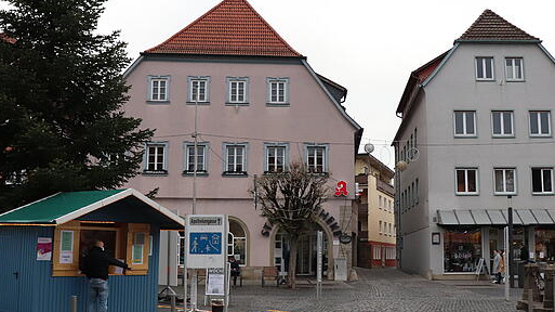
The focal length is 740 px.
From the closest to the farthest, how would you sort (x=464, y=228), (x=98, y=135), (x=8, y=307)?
(x=8, y=307) < (x=98, y=135) < (x=464, y=228)

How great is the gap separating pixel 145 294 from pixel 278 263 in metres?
20.5

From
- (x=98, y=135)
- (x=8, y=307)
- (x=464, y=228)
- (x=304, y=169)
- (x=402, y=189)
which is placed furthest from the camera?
(x=402, y=189)

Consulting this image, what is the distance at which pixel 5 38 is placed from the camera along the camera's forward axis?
66.9 feet

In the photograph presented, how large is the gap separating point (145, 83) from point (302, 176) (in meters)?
10.9

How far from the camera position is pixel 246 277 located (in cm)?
3596

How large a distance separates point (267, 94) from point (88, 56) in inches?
694

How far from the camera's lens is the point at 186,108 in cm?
3733

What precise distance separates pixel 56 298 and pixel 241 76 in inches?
933

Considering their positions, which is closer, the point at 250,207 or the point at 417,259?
the point at 250,207

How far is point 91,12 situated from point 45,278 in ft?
28.1

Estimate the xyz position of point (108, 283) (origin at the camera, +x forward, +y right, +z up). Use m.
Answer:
(15.84, -3.60, -2.71)

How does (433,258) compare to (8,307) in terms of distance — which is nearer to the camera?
(8,307)

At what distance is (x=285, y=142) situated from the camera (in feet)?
121

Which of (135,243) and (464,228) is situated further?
(464,228)

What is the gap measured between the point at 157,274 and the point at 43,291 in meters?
2.84

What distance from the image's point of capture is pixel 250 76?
37.6m

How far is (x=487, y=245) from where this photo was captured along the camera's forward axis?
127 ft

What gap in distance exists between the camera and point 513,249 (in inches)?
1510

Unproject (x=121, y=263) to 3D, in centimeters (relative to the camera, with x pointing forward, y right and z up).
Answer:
(1497, -314, -217)

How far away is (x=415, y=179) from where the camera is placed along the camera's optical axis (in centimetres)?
4517

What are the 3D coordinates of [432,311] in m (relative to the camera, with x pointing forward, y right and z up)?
(19.97, 4.17, -4.18)

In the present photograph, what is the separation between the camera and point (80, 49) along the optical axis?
20.5 meters
